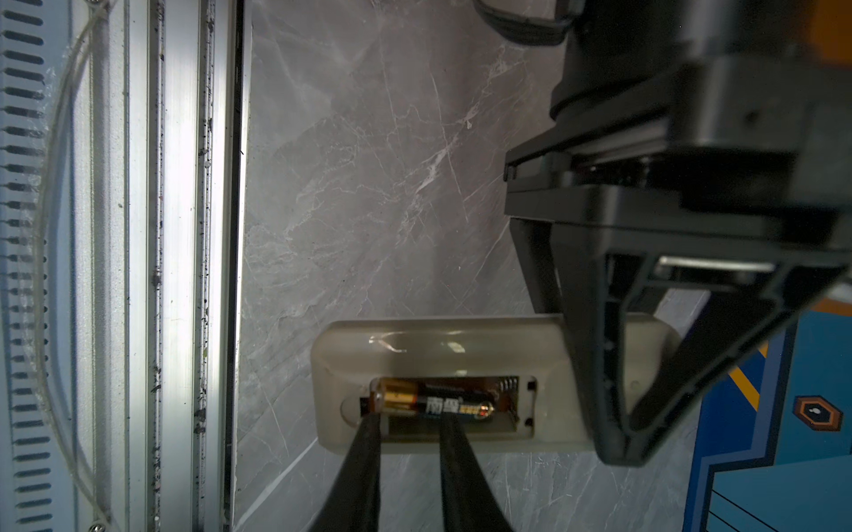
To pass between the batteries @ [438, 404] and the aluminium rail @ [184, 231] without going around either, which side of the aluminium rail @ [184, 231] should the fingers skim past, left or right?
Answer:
Right
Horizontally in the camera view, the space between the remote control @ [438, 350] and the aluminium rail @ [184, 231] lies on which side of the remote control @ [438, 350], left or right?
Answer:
Left
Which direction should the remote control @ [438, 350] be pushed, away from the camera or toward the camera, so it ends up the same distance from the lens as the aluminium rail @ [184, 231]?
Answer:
Away from the camera
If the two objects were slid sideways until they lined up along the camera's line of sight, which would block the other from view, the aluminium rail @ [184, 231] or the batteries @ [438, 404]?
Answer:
The batteries
